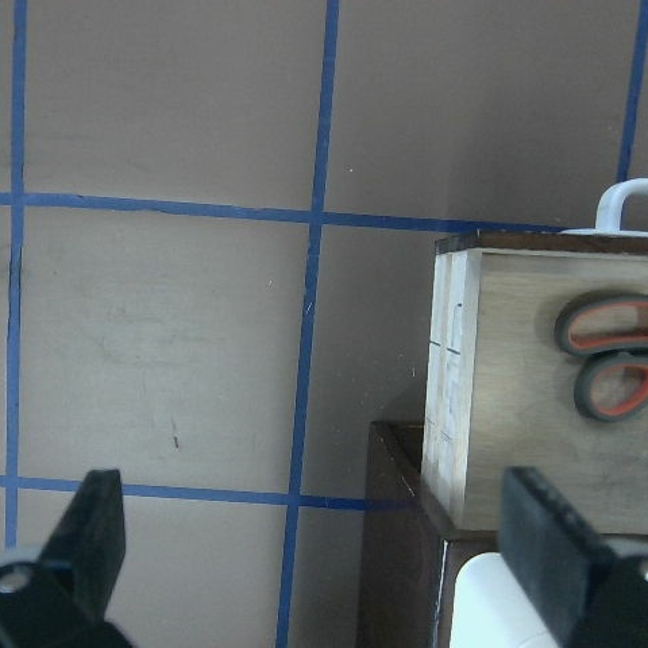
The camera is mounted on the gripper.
What is the distance that the fingertips are from the scissors in cm?
about 32.2 centimeters
